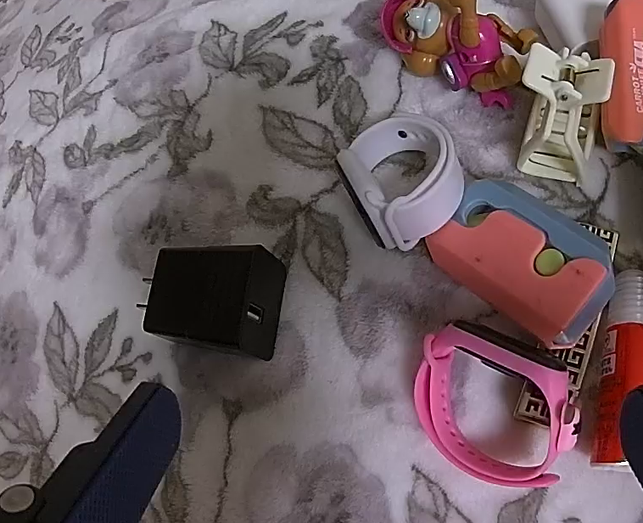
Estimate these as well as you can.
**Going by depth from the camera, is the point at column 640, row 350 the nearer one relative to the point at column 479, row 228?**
yes

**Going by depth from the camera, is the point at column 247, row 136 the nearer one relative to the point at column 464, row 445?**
no

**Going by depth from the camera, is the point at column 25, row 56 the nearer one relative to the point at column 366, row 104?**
no

